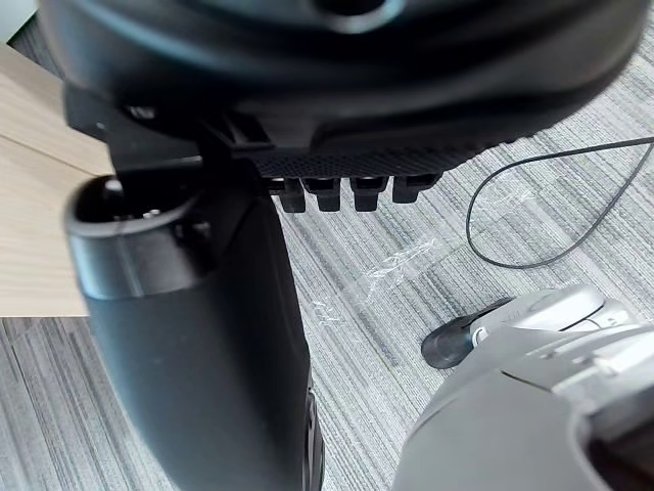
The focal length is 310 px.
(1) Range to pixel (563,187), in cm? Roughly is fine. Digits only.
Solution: 55
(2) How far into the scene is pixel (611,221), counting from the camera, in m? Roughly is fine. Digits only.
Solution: 0.52
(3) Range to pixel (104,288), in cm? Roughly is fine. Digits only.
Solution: 4
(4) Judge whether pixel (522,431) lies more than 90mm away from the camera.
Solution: Yep.
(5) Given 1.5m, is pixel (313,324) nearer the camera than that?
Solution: Yep.
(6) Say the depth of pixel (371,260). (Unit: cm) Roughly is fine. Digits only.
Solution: 63
